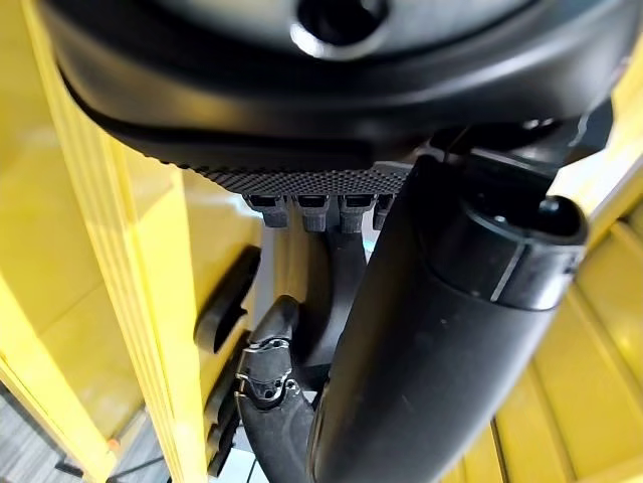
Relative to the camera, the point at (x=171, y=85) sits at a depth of five centimetres.
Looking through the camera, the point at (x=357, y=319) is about seven centimetres away.
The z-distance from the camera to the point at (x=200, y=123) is five centimetres.
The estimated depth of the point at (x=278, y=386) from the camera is eighteen centimetres.
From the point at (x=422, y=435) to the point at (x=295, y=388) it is twelve centimetres.
